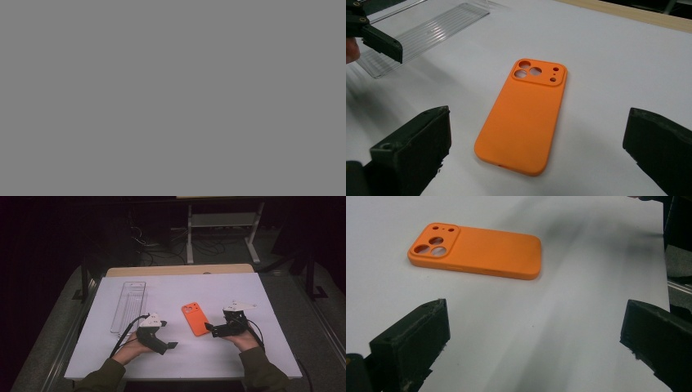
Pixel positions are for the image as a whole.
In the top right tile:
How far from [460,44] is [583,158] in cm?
27.0

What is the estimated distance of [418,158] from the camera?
2.46 inches

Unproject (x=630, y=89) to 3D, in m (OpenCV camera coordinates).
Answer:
(0.139, -0.011, 0.219)

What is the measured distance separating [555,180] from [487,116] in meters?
0.103

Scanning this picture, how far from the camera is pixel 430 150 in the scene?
0.069 meters

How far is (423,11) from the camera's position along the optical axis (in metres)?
0.416

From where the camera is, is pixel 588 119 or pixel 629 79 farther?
pixel 629 79

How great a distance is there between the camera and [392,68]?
0.289 m

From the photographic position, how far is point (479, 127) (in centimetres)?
20.5

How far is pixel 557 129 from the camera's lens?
19.5cm

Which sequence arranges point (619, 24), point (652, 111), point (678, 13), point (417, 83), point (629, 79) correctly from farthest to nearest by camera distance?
1. point (678, 13)
2. point (619, 24)
3. point (417, 83)
4. point (629, 79)
5. point (652, 111)

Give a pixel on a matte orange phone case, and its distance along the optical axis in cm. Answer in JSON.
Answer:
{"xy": [524, 118], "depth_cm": 19.4}

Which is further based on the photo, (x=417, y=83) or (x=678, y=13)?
(x=678, y=13)

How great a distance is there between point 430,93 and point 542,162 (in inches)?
7.13

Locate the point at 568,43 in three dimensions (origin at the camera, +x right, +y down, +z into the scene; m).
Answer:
(0.081, -0.089, 0.290)

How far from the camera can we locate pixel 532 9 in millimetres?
377

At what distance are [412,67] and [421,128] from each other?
269 mm

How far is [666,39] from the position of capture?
0.897ft
